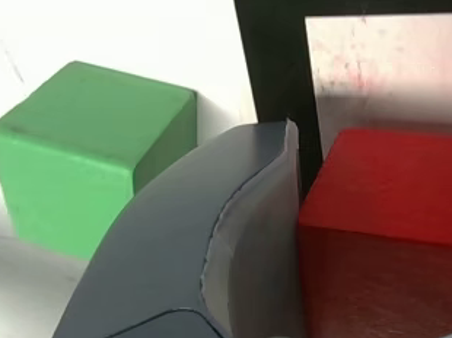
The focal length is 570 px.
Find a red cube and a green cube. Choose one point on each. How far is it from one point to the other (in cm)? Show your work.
Red cube: at (403, 235), depth ~ 10.9 cm
Green cube: at (92, 155), depth ~ 13.8 cm
Offset in the image plane ~ 7.2 cm
Depth offset = 13.8 - 10.9 = 2.9 cm
Distance = sqrt(offset in the image plane**2 + depth offset**2) = sqrt(7.2**2 + 2.9**2) = 7.8 cm
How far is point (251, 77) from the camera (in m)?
0.158
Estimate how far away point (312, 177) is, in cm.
17.2
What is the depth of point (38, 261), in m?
0.243
